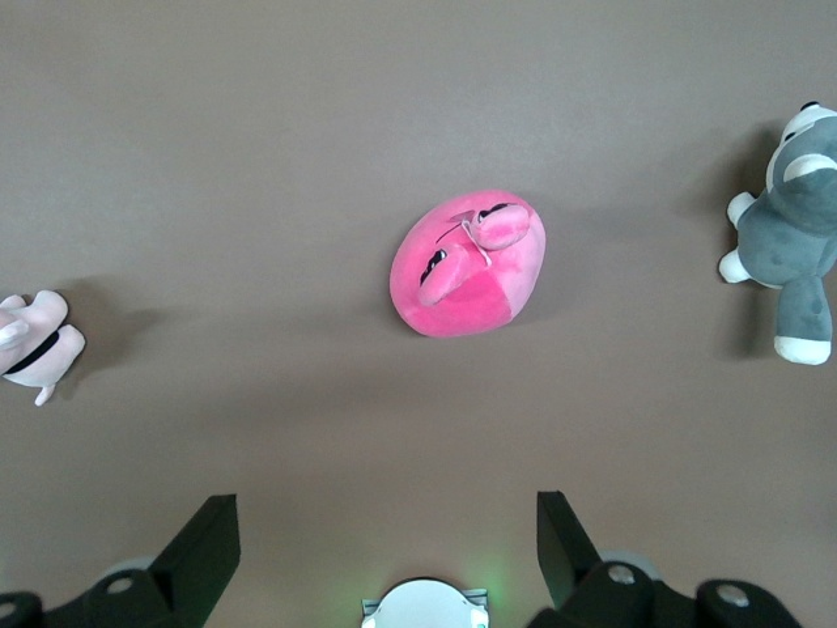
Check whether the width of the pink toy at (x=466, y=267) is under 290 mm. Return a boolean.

True

